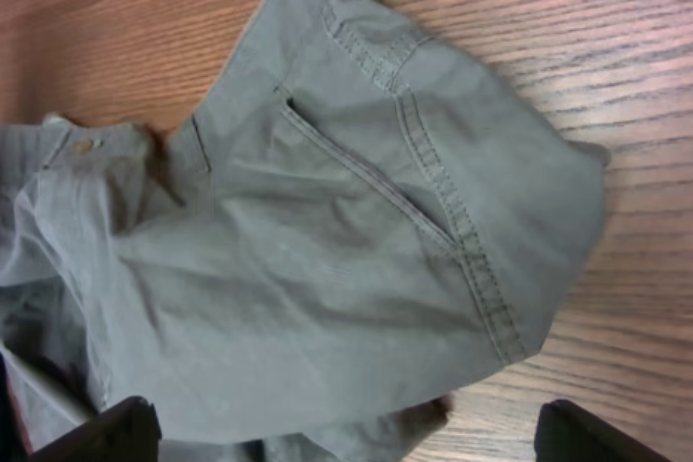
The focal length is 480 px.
**By how much should the gripper move forward to bring its tips level with the grey shorts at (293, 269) in inches? No need to be exact. Say it as you would aloud.**
six inches

**Is the grey shorts positioned to the left or right of the gripper in this frame?**
left

